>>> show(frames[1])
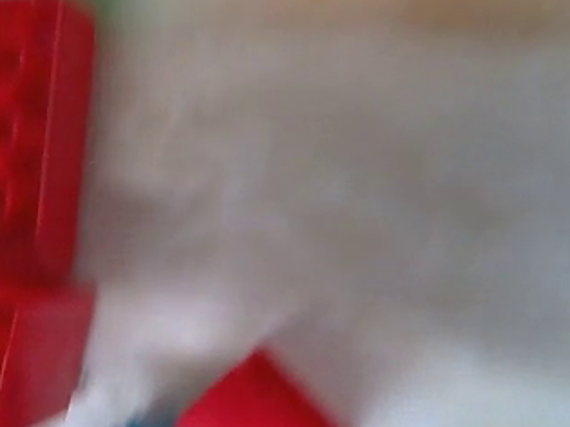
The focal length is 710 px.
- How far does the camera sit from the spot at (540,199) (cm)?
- That's 16.5 centimetres.
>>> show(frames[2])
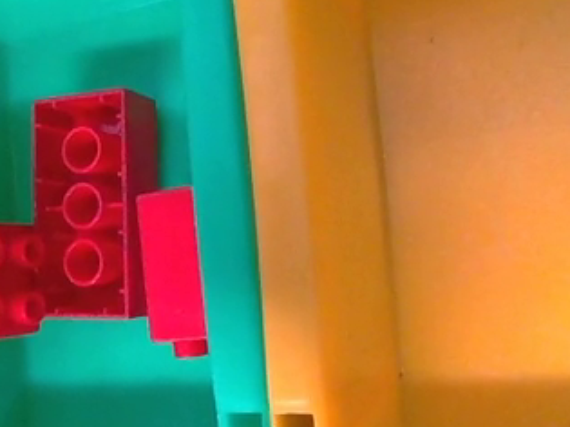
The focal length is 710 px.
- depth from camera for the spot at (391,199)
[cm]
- About 19.3 centimetres.
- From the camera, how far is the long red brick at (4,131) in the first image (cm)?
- Close to 15.9 centimetres.
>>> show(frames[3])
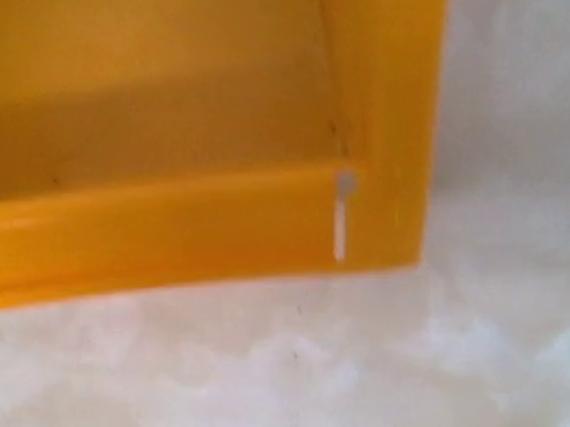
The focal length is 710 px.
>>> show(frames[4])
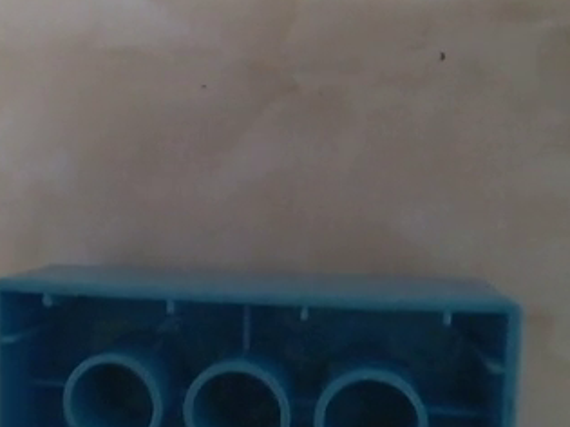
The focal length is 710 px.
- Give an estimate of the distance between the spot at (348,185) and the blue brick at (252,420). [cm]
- About 3.7 centimetres apart.
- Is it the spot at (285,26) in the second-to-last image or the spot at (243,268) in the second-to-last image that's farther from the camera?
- The spot at (285,26) in the second-to-last image is the farther one.
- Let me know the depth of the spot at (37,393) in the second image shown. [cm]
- Looks like 22.3 centimetres.
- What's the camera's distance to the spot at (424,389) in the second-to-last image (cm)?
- It's 17.0 centimetres away.
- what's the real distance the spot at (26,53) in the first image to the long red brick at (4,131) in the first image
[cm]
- They're about 1.9 centimetres apart.
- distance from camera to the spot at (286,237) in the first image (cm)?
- Looks like 17.0 centimetres.
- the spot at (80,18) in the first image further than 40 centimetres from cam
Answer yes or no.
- No
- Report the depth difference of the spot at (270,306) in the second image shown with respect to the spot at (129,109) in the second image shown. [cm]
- Depth difference is -7.7 centimetres.
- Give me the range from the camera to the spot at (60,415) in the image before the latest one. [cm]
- Looks like 17.5 centimetres.
